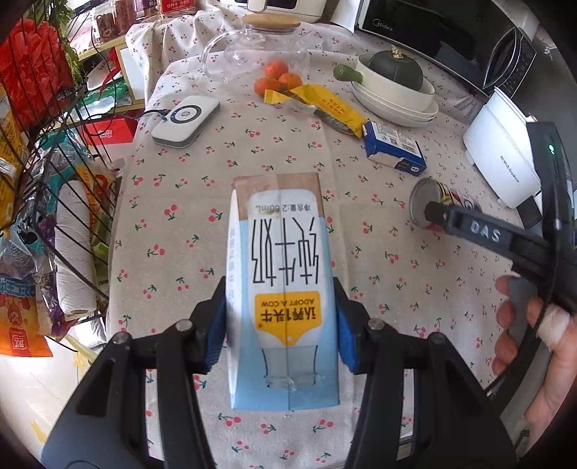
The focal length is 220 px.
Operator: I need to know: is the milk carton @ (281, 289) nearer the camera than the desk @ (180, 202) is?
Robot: yes
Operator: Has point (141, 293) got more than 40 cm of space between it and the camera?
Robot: no
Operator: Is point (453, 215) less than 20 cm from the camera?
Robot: yes
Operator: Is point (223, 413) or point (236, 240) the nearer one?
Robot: I'd say point (236, 240).
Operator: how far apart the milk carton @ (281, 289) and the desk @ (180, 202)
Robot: About 15.5 cm, straight-line.
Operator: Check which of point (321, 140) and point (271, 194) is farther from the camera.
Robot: My answer is point (321, 140).
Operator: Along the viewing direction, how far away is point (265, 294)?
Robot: I'd say 9.2 cm.
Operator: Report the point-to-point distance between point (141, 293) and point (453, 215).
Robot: My estimate is 24.3 cm.
